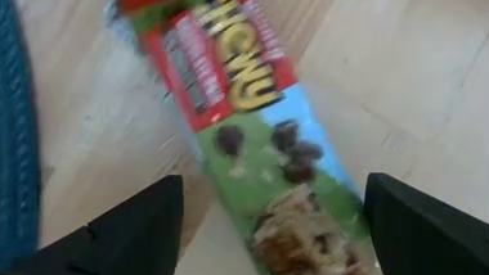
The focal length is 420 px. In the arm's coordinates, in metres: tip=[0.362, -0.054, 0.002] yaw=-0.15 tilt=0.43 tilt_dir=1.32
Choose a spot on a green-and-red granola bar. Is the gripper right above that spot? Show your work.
Green-and-red granola bar: pixel (256, 138)
Where the gripper would land: (278, 195)
Offset right in the picture ~ -0.006 m
Offset up in the picture ~ 0.014 m
Picture right, in the arm's axes = (cos(yaw), sin(yaw)) = (cos(-0.15), sin(-0.15)) = (0.989, -0.149)
Picture up, in the arm's axes = (-sin(yaw), cos(yaw)) = (0.149, 0.989)
Move = offset right * picture right + offset up * picture up = -0.006 * (0.989, -0.149) + 0.014 * (0.149, 0.989) = (-0.004, 0.015) m
New position = tip + move = (0.362, -0.054) + (-0.004, 0.015) = (0.358, -0.039) m
Length of the move = sqrt((-0.004)**2 + 0.015**2) = 0.016 m
Lined up (within 0.02 m)? 0.016 < 0.02, so yes
